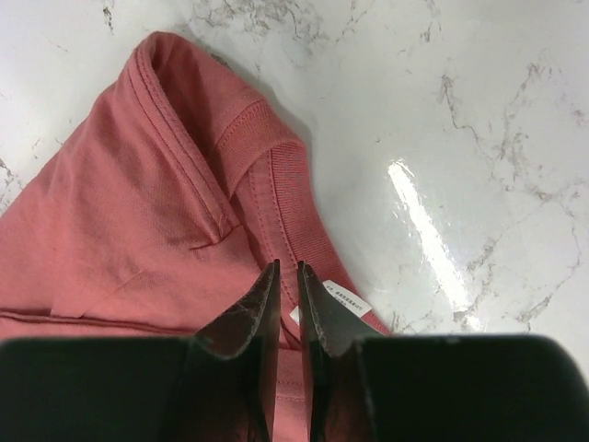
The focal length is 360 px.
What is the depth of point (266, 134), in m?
0.145
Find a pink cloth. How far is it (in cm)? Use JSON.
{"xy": [152, 221], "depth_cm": 14.8}
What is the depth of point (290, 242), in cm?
16.0
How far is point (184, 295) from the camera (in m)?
0.168
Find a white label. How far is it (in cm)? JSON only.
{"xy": [334, 290], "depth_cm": 11.1}
